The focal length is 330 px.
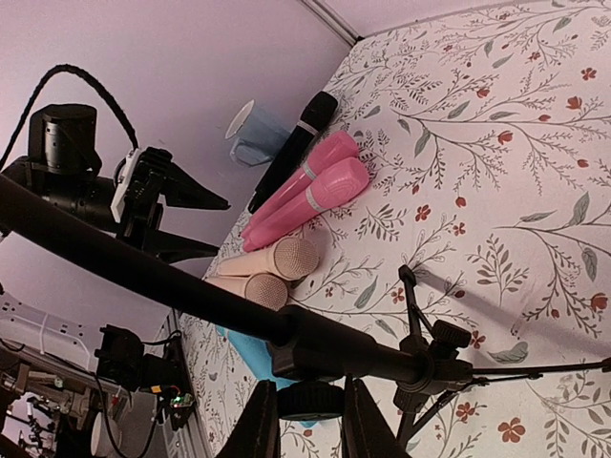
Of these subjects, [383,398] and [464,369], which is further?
[383,398]

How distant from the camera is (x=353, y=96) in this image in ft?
1.64

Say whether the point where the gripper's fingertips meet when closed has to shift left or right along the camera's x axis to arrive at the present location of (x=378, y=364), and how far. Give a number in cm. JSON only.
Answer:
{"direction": "right", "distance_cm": 2.5}

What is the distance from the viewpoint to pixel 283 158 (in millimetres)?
518

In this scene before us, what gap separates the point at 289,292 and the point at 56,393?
4.261ft

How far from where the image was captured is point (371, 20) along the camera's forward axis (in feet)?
1.91

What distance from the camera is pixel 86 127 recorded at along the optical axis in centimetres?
25.7

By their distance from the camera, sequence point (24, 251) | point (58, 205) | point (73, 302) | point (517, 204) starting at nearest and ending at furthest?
point (517, 204) → point (58, 205) → point (24, 251) → point (73, 302)

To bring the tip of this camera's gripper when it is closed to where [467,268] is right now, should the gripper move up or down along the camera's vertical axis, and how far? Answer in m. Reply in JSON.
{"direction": "up", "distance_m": 0.021}

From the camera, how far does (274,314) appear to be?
95mm

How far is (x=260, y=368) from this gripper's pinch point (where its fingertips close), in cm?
23.4

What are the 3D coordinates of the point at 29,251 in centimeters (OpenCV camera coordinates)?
(-58.1, 5.1, 50.8)

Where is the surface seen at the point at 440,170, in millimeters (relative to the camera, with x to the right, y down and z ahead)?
(128, -55, 291)

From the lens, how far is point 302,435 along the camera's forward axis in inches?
10.14

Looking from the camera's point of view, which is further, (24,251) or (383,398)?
(24,251)

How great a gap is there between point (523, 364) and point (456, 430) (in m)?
0.06

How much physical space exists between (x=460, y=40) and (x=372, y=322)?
37.1cm

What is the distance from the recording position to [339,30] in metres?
0.64

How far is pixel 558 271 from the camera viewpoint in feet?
0.55

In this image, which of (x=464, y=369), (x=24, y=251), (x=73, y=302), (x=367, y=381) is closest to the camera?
(x=464, y=369)

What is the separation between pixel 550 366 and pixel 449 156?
21.1 centimetres

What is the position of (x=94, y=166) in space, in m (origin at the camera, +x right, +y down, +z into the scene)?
(-0.218, -0.062, 0.281)

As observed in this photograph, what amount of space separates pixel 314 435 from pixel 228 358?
8.01 inches

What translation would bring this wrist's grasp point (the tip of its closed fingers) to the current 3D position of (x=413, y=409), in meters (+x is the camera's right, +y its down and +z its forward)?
(0.053, 0.041, 0.049)

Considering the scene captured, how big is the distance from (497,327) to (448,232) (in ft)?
0.31

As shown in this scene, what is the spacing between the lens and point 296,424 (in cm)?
6.8

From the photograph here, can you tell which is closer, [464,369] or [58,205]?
[464,369]
